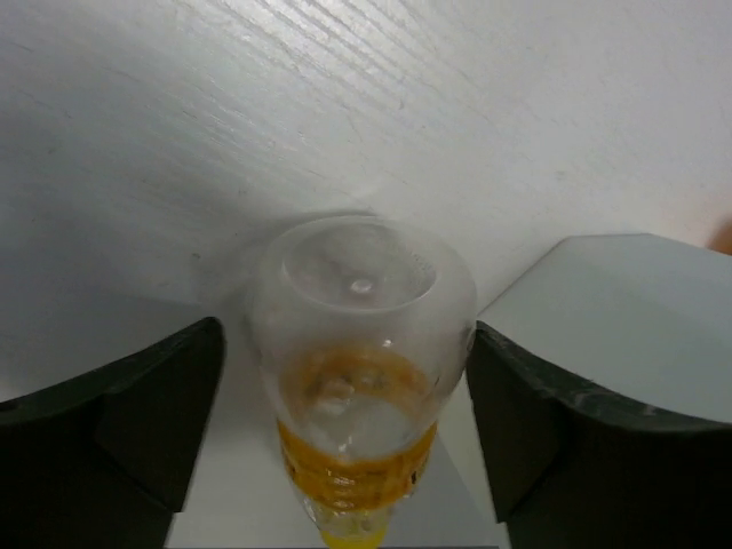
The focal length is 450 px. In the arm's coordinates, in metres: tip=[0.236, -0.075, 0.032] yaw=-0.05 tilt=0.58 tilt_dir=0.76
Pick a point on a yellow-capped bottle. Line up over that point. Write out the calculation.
Yellow-capped bottle: pixel (364, 300)
Going straight down, the gripper lands at: (339, 327)
Gap right in the picture ≈ 0.012 m
Gap up in the picture ≈ 0.006 m
Picture right, in the arm's axes = (cos(yaw), sin(yaw)) = (cos(-0.05), sin(-0.05)) = (0.999, -0.050)
Picture up, in the arm's axes = (-sin(yaw), cos(yaw)) = (0.050, 0.999)
Move = gap right · picture right + gap up · picture up = 0.012 · (0.999, -0.050) + 0.006 · (0.050, 0.999) = (0.012, 0.005) m
New position = tip + move = (0.236, -0.075) + (0.012, 0.005) = (0.248, -0.070) m
Length of the move = √(0.012² + 0.005²) = 0.013 m
Lined up before moving (within 0.02 m)? 0.013 < 0.02, so yes
